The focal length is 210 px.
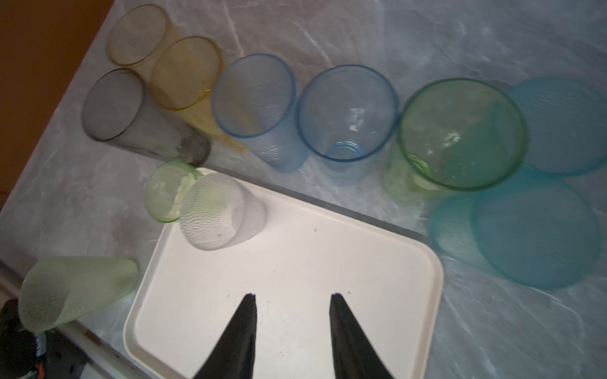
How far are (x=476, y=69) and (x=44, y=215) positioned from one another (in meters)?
0.771

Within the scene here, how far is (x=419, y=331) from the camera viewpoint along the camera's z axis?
0.246 metres

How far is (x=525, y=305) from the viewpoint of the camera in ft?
0.771

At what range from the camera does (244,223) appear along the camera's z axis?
217 mm

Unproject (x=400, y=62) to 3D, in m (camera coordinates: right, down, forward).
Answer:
(0.159, -0.173, 0.326)

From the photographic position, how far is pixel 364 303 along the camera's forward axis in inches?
10.39

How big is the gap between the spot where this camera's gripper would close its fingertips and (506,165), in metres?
0.166

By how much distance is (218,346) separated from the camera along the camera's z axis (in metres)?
0.066

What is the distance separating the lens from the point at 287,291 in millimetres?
286

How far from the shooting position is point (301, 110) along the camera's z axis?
0.183 meters

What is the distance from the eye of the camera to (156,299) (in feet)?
1.056

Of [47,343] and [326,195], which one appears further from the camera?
[47,343]

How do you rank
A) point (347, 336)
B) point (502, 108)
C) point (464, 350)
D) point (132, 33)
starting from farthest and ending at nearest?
1. point (132, 33)
2. point (464, 350)
3. point (502, 108)
4. point (347, 336)

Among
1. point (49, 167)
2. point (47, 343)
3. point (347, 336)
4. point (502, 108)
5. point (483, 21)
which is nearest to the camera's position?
point (347, 336)

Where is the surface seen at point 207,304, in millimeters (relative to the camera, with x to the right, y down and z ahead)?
(-126, 162, 304)

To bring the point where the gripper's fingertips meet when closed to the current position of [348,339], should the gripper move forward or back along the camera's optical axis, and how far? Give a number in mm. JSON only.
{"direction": "back", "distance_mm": 27}

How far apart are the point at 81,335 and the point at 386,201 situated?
0.505 metres

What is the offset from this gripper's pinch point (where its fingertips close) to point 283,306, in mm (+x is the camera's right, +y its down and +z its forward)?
(-16, 103, 189)

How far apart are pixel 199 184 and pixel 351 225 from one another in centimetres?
19.5

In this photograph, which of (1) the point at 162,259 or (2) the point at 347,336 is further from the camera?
(1) the point at 162,259

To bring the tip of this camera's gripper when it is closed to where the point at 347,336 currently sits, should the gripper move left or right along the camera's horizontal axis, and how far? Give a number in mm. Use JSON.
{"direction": "right", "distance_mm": 18}

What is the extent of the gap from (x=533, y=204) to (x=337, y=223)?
183 mm

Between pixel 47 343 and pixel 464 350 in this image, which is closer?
pixel 464 350

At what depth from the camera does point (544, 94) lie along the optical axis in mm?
173

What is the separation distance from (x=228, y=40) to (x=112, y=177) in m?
0.322

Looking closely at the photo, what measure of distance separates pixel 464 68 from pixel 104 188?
2.033 feet

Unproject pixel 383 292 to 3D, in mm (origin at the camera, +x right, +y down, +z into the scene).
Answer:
(107, 127, 262)
